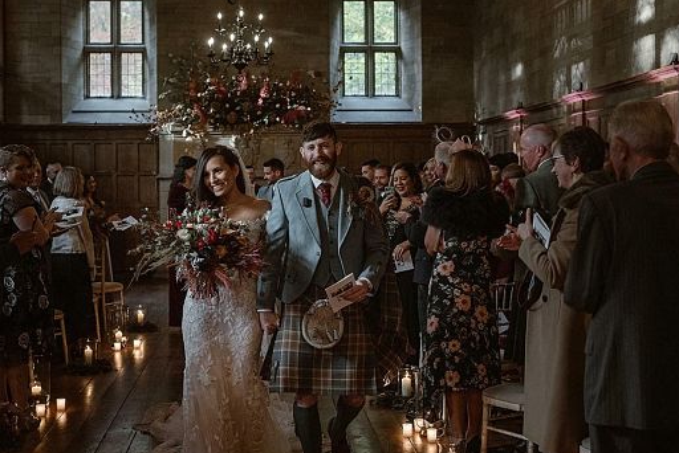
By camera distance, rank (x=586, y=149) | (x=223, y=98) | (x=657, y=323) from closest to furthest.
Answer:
(x=657, y=323), (x=586, y=149), (x=223, y=98)

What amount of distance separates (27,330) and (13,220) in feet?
2.26

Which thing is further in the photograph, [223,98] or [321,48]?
[321,48]

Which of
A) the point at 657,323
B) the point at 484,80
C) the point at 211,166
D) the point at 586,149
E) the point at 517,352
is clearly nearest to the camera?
the point at 657,323

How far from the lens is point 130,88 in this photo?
15021 millimetres

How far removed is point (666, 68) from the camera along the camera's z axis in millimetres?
7550

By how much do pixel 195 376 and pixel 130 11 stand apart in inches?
472

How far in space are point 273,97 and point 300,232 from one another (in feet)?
15.8

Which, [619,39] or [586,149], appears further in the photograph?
[619,39]

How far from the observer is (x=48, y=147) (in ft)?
47.2

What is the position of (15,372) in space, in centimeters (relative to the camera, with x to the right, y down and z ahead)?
(-189, 85, 532)

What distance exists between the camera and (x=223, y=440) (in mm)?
4208

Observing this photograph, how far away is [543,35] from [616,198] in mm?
8749

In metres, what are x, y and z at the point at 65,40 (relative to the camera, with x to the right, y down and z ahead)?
(-4.36, -2.96, 14.44)

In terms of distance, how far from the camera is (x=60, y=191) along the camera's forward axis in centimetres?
684

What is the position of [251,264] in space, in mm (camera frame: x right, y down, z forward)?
(-378, 162, 3953)

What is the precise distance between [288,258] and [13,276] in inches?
76.6

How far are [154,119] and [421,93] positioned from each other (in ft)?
14.3

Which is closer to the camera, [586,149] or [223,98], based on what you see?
[586,149]

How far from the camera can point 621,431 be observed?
2.73m

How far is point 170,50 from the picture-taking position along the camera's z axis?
14381 millimetres

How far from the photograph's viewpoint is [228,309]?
4.28m

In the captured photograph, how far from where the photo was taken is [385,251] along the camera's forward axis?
4.16m
